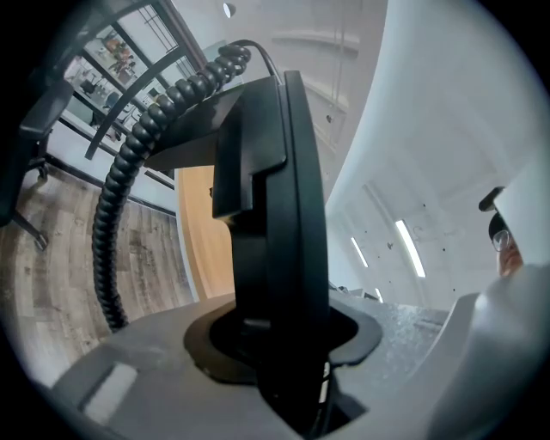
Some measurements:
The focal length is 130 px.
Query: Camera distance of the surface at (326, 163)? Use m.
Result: 4.38 m.
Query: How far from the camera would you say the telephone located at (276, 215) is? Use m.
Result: 0.06 m.
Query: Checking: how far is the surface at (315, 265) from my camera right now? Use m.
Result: 0.06 m.
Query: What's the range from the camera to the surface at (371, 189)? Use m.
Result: 3.05 m.
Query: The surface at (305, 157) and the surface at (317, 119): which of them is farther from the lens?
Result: The surface at (317, 119).
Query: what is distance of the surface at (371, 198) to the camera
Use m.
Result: 3.22 m.
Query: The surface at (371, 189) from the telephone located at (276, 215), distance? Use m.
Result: 4.05 m.
